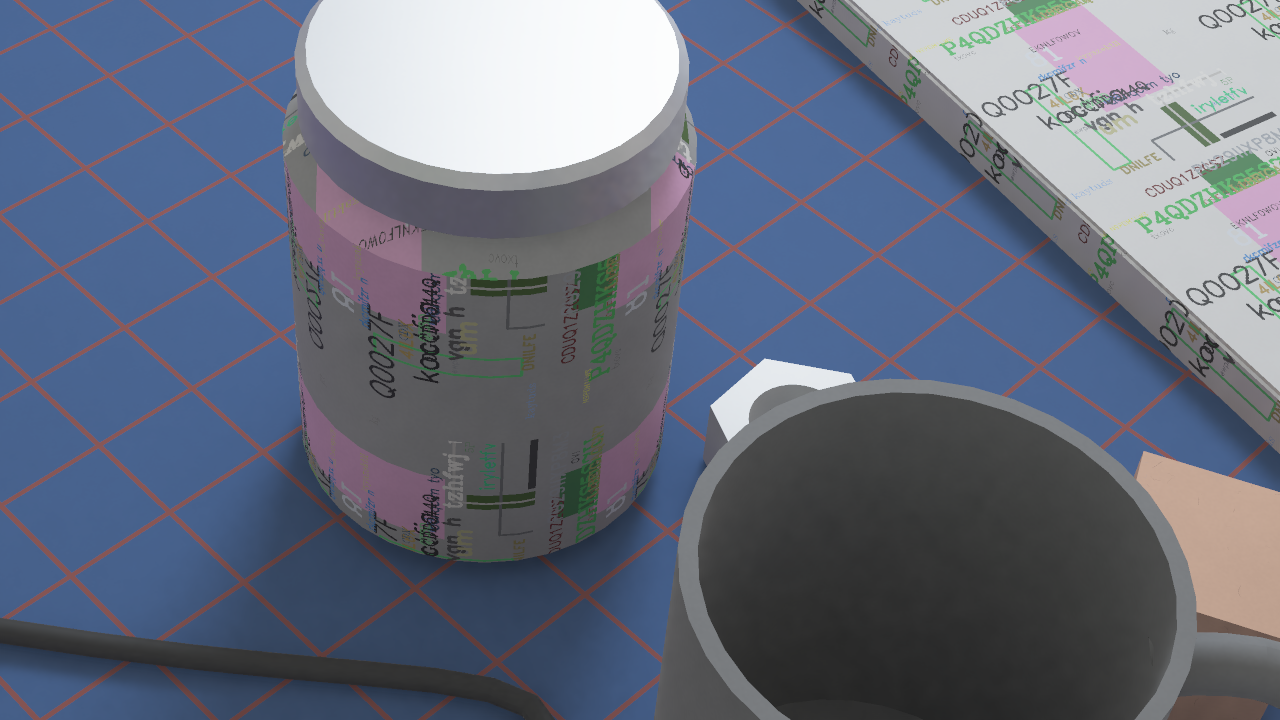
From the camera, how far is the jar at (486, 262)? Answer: 36.3 cm
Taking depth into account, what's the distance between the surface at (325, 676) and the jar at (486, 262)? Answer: 9.3 cm
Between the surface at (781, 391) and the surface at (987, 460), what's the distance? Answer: 10.0 cm
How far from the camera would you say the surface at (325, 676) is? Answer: 40.4 cm
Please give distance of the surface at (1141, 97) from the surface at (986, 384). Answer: 9.9 cm
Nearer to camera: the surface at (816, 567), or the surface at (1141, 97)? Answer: the surface at (816, 567)
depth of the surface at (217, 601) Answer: 41.8 cm
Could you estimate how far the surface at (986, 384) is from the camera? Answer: 47.3 cm
